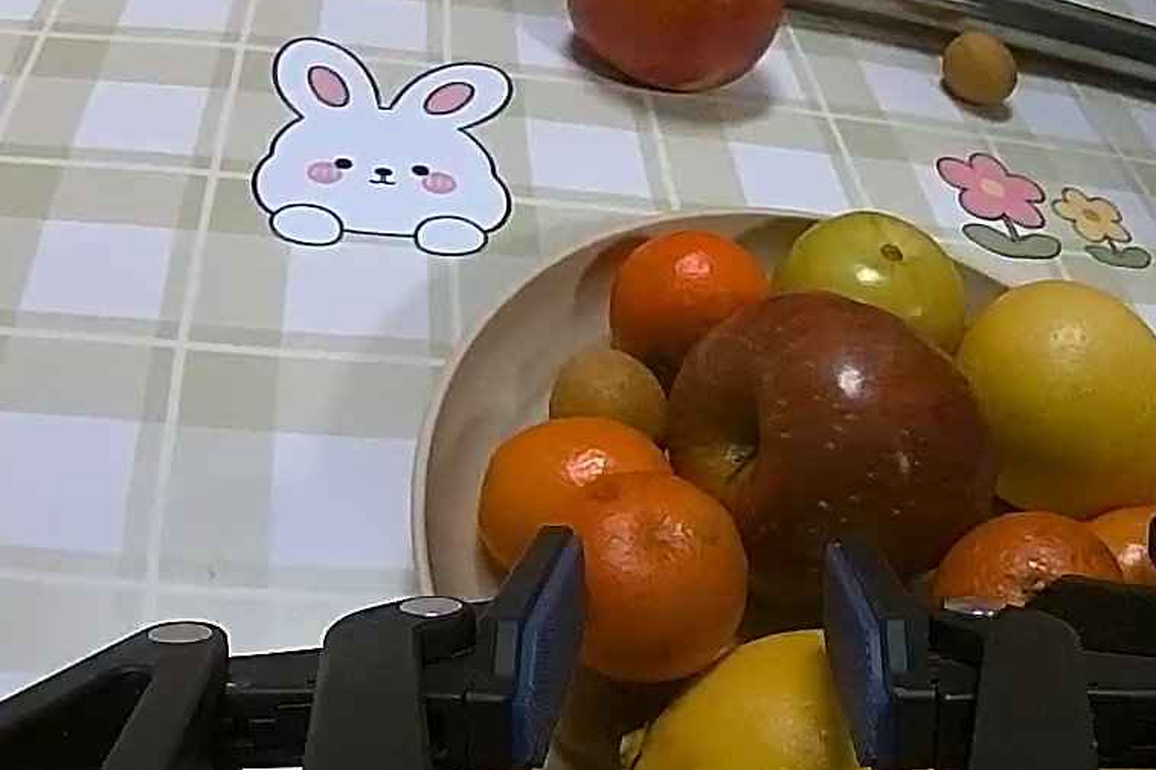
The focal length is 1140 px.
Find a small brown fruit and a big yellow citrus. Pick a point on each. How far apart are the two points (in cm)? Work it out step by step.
Small brown fruit: at (979, 64), depth ≈ 41.2 cm
Big yellow citrus: at (1071, 400), depth ≈ 24.1 cm
Offset in the image plane ≈ 11.0 cm
Depth offset = 41.2 - 24.1 = 17.1 cm
Straight-line distance = √(offset in the image plane² + depth offset²) = √(11.0² + 17.1²) = 20.3 cm
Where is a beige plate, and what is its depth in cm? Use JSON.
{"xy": [476, 385], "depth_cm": 23.0}
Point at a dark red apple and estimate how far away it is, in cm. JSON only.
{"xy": [827, 423], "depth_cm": 20.0}
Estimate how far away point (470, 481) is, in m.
0.22
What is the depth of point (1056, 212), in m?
0.39
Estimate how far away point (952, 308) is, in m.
0.27
